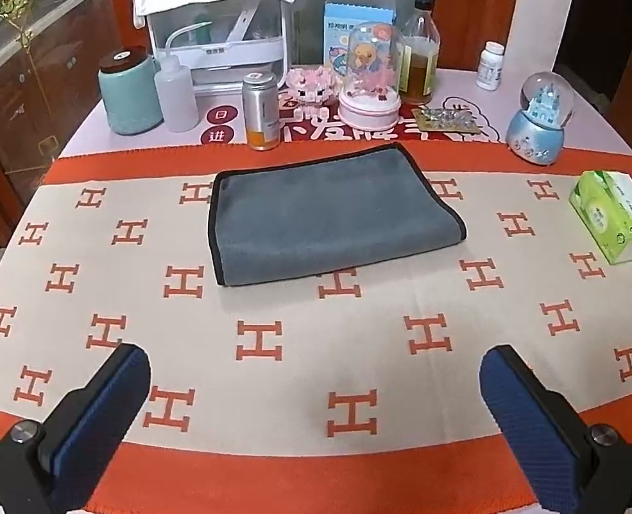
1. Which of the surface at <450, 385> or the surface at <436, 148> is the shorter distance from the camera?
the surface at <450, 385>
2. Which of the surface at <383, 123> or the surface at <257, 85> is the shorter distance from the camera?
the surface at <257, 85>
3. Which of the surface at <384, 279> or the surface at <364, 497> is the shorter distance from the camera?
the surface at <364, 497>
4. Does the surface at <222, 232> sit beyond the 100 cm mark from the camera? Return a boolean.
false
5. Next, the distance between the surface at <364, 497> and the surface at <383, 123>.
54 cm
